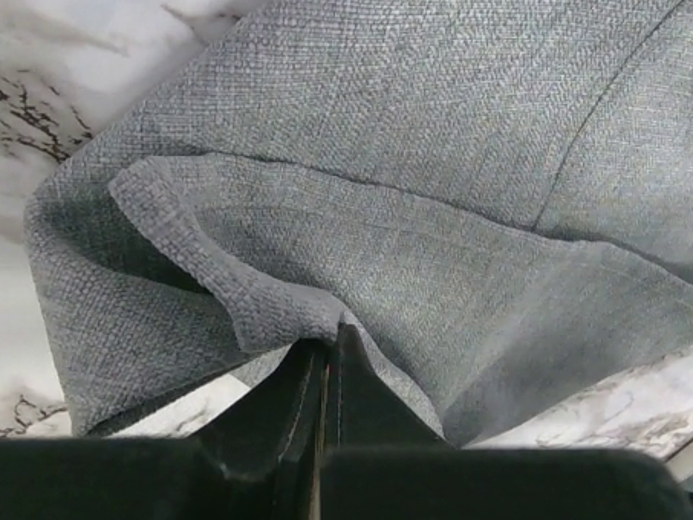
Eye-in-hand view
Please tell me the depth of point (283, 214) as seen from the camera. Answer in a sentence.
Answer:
It's roughly 5.6 inches from the lens.
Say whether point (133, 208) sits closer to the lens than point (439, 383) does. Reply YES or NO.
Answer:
YES
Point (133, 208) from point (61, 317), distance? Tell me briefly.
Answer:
Roughly 1.1 inches.
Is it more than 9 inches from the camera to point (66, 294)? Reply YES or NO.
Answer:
NO
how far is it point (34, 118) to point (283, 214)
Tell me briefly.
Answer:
Somewhere around 2.2 inches.
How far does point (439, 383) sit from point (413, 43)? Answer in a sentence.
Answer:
I'd say 5.1 inches.
